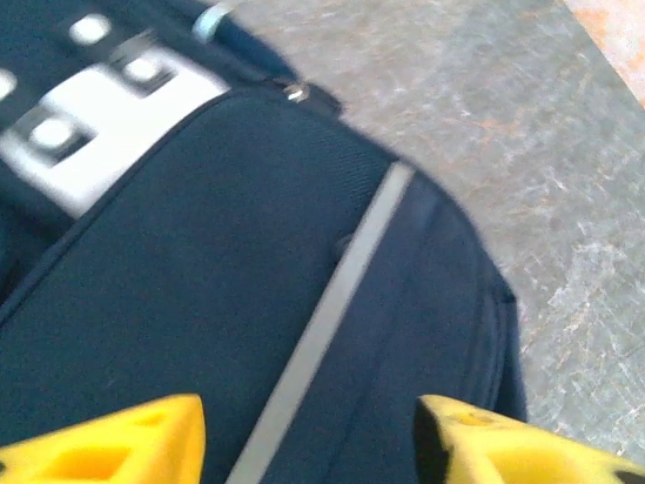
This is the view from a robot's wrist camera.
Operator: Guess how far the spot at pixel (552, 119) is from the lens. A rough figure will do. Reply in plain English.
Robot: About 44 cm from the camera.
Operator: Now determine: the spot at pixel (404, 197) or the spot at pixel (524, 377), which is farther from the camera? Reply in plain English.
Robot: Looks like the spot at pixel (524, 377).
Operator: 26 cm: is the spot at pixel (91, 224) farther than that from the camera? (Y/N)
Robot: N
